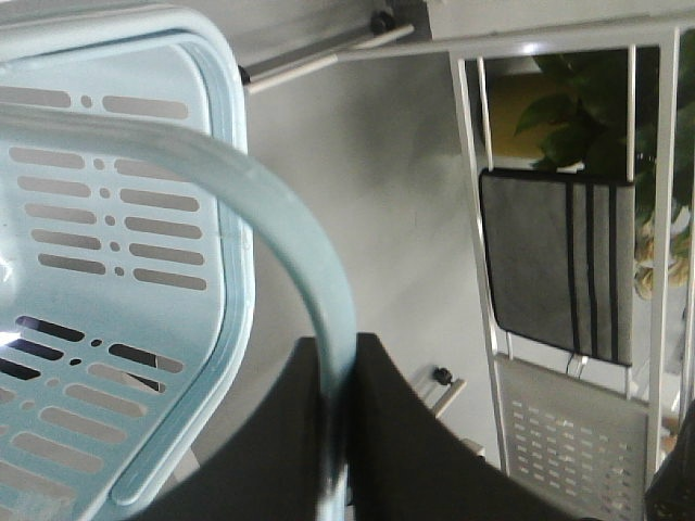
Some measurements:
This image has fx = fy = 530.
> Work out how far the surface at (578, 312) is from the camera's viewpoint. Roughly is fine.
113 cm
> Camera-to-surface at (22, 454) range? Roughly is fine.
25 cm
> I'd like the distance from the camera to the surface at (677, 443). Roughly is fine.
49 cm
> Straight-line distance, the surface at (63, 322) to the surface at (22, 454)? Roughly is fine.
8 cm
> How far is the surface at (55, 417) from me, looking through this camera? Roughly is fine.
27 cm
> Please tell me the depth of the surface at (239, 211) as seen from the camera. Roughly is fine.
10 cm
